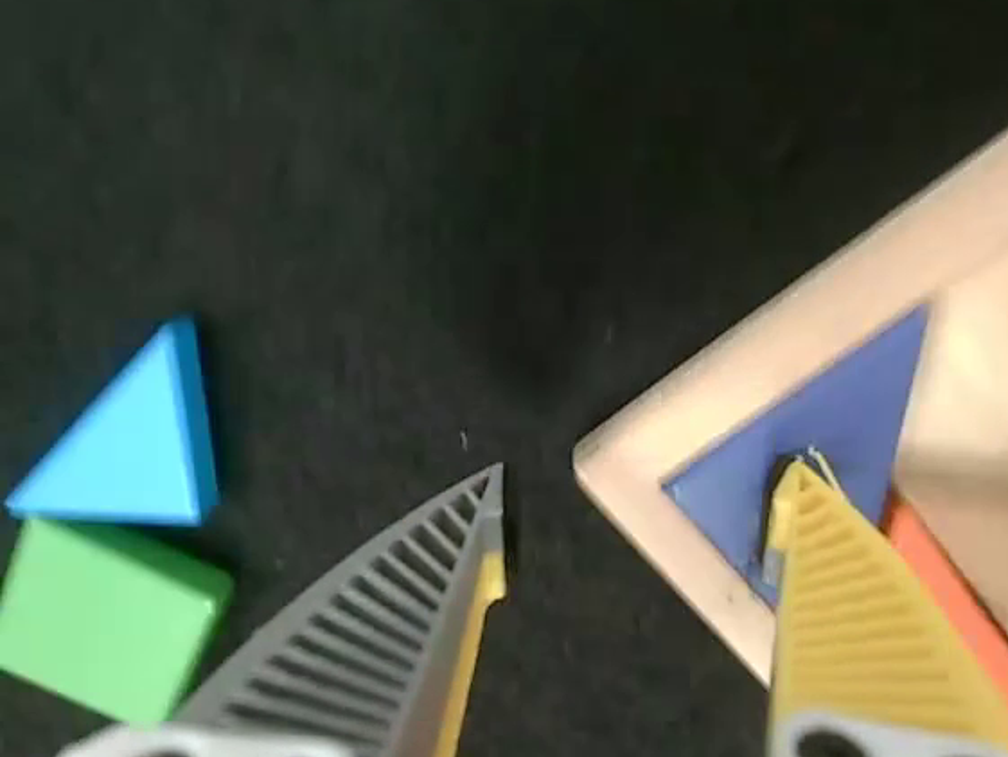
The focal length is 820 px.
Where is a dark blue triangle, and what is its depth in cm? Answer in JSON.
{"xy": [863, 428], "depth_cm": 12.3}
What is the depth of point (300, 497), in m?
0.14
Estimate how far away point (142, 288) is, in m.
0.13
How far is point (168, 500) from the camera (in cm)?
13.4
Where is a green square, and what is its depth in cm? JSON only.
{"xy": [99, 612], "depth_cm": 14.1}
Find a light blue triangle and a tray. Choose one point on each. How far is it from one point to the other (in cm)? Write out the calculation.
Light blue triangle: pixel (135, 439), depth ≈ 13.1 cm
Tray: pixel (721, 403), depth ≈ 12.2 cm
Offset across the image ≈ 9.2 cm
Depth offset = 13.1 − 12.2 = 0.9 cm
Straight-line distance = √(offset across the image² + depth offset²) = √(9.2² + 0.9²) = 9.2 cm
